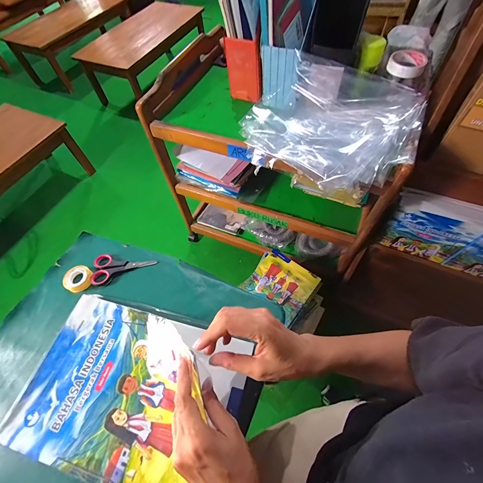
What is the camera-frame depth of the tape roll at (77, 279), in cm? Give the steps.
Edge pixels: (62, 278), (91, 278)
Real size parallel to the image plane ≈ 5.1 cm
Size in the image = 91 - 62 = 29 px
Focal length ≈ 260 px
Distance from the camera = focal length * real size / size in the image = 260 * 5.1 / 29 = 45.7 cm
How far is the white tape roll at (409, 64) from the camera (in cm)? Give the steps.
Edge pixels: (386, 63), (427, 63)
Real size parallel to the image plane ≈ 10.1 cm
Size in the image = 427 - 386 = 41 px
Distance from the camera = focal length * real size / size in the image = 260 * 10.1 / 41 = 64.0 cm
